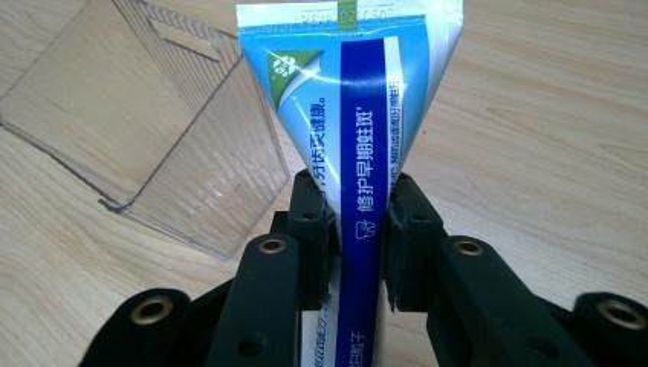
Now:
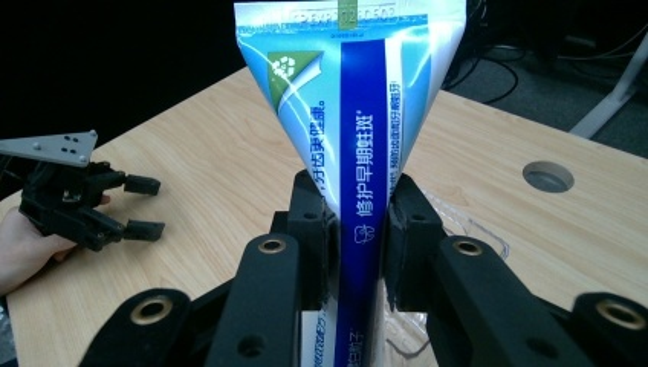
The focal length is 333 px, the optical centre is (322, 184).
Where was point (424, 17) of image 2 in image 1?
moved
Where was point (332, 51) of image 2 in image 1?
moved
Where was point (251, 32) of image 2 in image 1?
moved
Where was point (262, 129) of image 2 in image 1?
[49, 19]
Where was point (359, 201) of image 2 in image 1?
moved
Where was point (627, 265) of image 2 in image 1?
[452, 73]
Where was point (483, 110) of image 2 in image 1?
out of view
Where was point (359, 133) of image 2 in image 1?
moved
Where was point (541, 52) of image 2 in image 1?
out of view
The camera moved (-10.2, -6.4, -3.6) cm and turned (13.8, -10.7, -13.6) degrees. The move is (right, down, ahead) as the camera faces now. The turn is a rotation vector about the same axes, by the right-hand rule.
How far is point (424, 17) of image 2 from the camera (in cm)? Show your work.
In image 1: it moved, so can't triangulate
Estimated depth: about 8.1 cm
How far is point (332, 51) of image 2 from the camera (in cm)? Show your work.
In image 1: it moved, so can't triangulate
Estimated depth: about 8.2 cm
